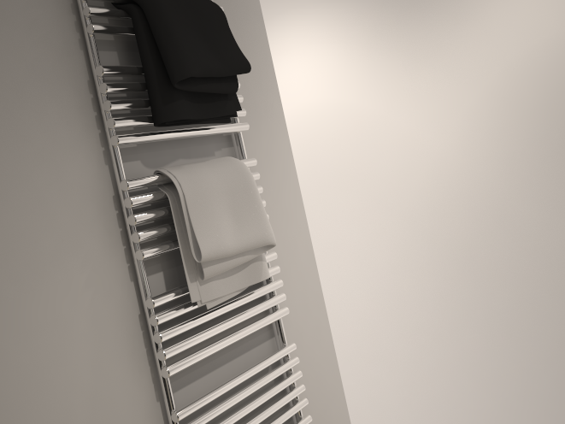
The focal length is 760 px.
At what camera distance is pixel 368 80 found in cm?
334

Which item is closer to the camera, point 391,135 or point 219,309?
point 219,309

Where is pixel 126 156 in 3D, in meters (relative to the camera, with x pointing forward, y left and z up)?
(1.52, 0.32, 0.11)

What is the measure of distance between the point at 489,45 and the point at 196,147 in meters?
1.76

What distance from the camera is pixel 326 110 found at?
137 inches

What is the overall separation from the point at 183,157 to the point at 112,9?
0.36m

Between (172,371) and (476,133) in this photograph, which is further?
(476,133)

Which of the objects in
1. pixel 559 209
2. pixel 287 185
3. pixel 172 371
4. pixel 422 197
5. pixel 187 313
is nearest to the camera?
pixel 172 371

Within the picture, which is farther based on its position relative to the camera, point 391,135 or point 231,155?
point 391,135

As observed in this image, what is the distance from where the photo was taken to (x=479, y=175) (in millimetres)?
3163

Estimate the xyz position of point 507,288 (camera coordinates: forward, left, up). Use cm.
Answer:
(318, -92, -31)

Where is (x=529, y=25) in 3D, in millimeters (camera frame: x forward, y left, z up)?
(2975, -953, 723)

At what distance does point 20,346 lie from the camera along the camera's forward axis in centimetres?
124

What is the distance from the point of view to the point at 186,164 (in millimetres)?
1620

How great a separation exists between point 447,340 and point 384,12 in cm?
144

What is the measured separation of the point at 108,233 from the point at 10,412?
1.26 ft

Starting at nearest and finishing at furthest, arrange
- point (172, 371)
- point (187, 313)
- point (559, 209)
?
1. point (172, 371)
2. point (187, 313)
3. point (559, 209)

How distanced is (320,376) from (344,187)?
5.11 ft

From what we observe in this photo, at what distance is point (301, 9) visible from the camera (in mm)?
3451

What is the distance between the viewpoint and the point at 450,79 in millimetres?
3163

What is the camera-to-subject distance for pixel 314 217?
3.58 metres

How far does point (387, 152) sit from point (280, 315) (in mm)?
1664

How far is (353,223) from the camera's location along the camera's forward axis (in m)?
3.49
